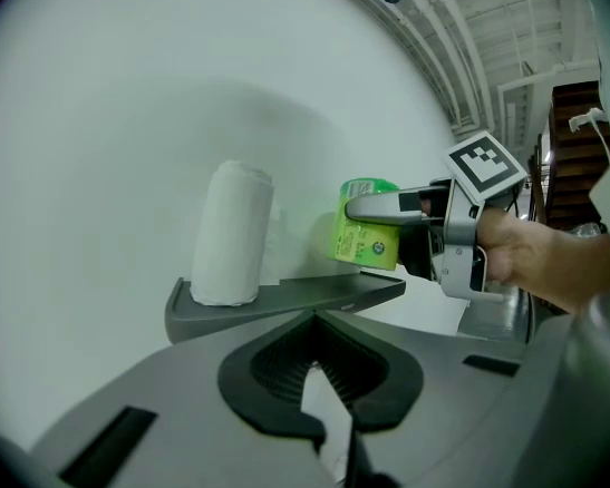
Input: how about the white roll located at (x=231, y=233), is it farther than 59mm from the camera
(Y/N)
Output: Y
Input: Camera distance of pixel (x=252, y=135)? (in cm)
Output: About 19.0cm.
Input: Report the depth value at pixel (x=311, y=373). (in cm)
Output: Its depth is about 24.8cm.
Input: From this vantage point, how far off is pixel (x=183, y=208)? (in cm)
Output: I'd say 15.6cm.
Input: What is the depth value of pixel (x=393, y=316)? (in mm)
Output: Maybe 385mm.
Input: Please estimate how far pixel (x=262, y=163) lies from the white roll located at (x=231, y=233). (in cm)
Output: Approximately 12.9cm.
